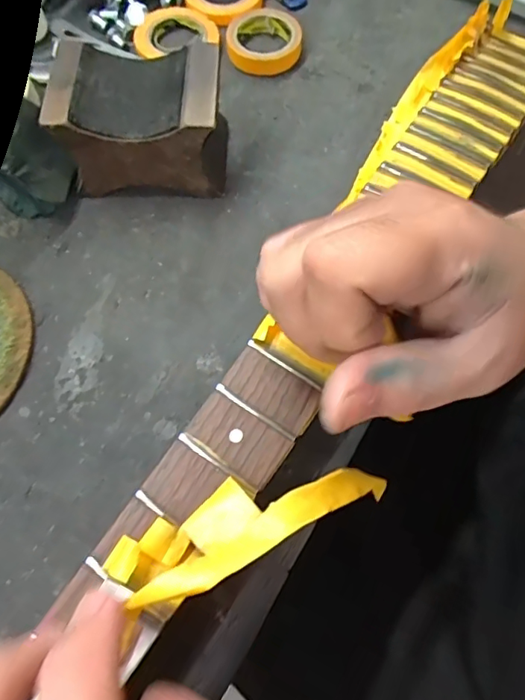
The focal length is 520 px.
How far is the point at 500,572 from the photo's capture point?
36.5cm

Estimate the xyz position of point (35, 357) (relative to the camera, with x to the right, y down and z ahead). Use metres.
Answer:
(-0.123, 0.004, 0.285)

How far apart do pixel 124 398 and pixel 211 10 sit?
294mm

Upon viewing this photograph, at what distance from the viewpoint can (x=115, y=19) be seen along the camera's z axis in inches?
15.07

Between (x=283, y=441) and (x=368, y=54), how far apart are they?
29.0cm

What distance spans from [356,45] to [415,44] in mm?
41

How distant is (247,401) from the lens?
0.802ft

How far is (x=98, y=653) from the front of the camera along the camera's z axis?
0.430ft

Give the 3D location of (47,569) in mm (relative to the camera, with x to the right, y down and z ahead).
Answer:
(-100, 101, 243)

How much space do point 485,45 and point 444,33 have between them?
5.4 cm

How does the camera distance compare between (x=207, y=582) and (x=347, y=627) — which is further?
(x=347, y=627)

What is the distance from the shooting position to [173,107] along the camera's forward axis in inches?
11.10

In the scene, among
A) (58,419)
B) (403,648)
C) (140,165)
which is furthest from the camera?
(403,648)

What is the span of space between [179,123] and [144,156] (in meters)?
0.031

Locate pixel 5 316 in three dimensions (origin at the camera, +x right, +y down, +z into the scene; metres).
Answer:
(-0.140, -0.018, 0.285)

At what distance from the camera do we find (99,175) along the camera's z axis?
12.11 inches

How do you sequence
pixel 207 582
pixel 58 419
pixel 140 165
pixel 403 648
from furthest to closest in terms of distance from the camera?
pixel 403 648 > pixel 140 165 > pixel 58 419 > pixel 207 582

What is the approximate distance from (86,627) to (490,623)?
311mm

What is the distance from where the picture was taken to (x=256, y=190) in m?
0.328

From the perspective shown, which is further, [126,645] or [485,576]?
[485,576]

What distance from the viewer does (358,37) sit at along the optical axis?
0.372m

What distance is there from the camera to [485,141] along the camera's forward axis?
30.7 cm

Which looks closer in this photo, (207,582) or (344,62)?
(207,582)
